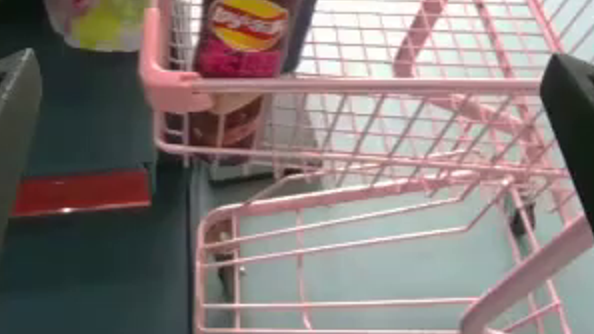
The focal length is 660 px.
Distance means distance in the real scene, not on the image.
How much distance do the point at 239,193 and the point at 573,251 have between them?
0.784 metres

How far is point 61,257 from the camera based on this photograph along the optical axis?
1.000m

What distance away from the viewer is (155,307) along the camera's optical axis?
967 mm

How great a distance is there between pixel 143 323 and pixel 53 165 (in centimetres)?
38.4

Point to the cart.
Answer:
(361,153)

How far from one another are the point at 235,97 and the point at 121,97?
0.286 metres

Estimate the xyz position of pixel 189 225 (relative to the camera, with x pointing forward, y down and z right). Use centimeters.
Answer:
(105.0, 9.1, -17.5)

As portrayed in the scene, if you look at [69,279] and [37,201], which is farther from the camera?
[69,279]

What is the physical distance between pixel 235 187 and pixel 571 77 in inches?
46.41

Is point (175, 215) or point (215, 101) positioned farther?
point (175, 215)

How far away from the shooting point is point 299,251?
3.729 feet

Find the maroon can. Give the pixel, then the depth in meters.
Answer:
(251, 7), 0.395 meters

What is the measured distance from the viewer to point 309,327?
1.000 meters

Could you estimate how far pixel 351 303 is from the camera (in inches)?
44.25

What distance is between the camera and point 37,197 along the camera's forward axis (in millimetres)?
650

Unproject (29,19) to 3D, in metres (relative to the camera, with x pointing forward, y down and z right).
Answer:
(0.757, -0.178, -0.325)

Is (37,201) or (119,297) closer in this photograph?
(37,201)

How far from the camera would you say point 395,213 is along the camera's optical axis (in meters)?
1.218

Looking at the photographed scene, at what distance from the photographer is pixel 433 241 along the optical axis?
1.210 m
